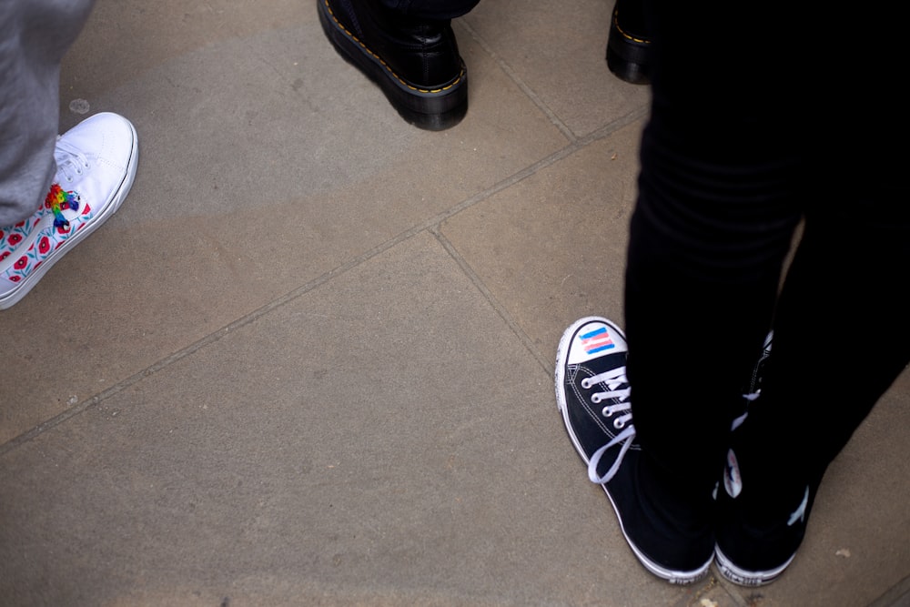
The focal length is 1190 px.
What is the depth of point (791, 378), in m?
0.865
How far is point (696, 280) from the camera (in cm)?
78.6
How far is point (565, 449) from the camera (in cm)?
110.2
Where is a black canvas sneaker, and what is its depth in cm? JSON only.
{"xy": [623, 455], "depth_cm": 105.3}
